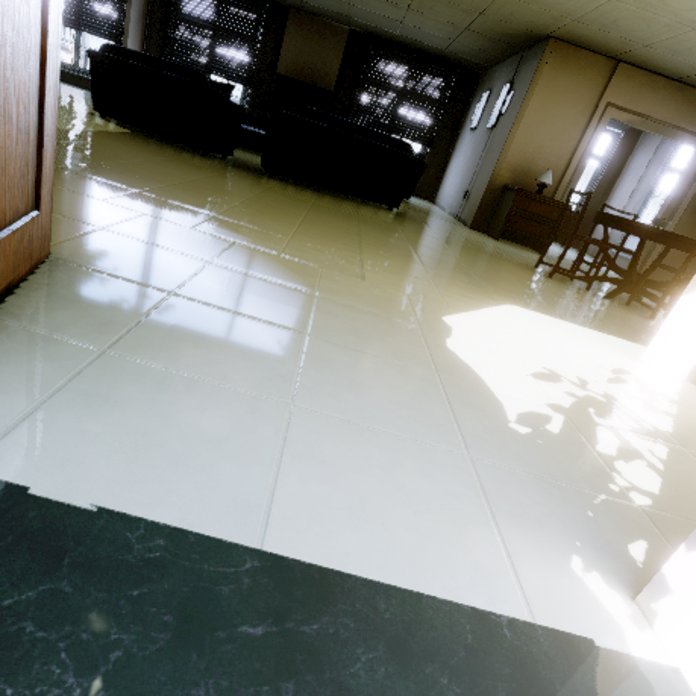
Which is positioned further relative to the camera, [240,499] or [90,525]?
[240,499]

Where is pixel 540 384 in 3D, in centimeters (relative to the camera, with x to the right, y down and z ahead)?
(79, 16, 208)

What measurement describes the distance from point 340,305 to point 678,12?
5885 millimetres

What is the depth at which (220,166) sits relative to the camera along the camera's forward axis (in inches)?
225

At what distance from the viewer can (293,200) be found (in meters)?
4.89

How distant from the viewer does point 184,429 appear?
3.34 ft

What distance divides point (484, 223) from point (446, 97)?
451 centimetres

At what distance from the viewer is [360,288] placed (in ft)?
8.46

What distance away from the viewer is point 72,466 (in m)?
0.82

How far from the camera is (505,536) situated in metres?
1.05

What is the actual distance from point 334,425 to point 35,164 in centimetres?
119

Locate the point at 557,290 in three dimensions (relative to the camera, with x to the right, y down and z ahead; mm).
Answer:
(1983, -531, 4853)

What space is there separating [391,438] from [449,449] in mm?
170

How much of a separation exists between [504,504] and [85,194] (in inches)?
101

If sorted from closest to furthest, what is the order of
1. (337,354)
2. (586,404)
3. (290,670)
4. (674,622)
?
(290,670)
(674,622)
(337,354)
(586,404)

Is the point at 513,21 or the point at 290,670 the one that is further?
the point at 513,21

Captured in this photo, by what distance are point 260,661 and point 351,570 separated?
0.77ft

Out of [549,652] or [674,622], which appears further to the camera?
[674,622]

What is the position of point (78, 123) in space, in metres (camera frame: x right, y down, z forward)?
(-2.96, -2.43, 5.24)

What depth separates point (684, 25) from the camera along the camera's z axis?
585cm

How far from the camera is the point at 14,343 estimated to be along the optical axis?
3.61 feet

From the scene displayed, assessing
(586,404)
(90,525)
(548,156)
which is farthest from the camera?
(548,156)

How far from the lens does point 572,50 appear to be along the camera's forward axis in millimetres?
7571
